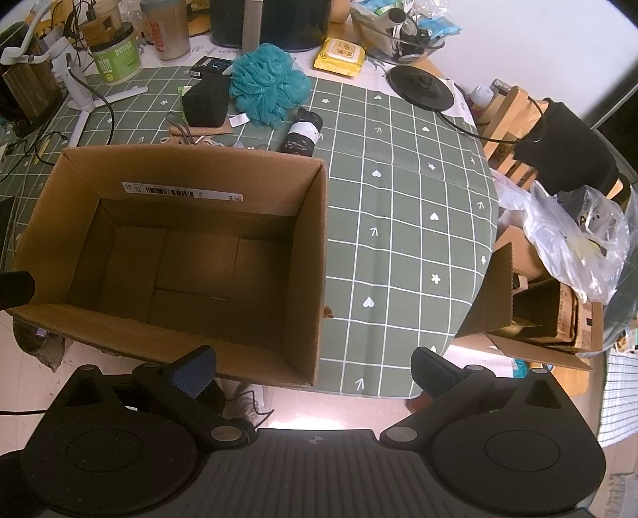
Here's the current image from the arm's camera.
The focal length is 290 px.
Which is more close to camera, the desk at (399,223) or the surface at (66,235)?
The surface at (66,235).
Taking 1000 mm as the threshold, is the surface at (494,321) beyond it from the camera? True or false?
False.
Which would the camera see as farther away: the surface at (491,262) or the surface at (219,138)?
The surface at (491,262).
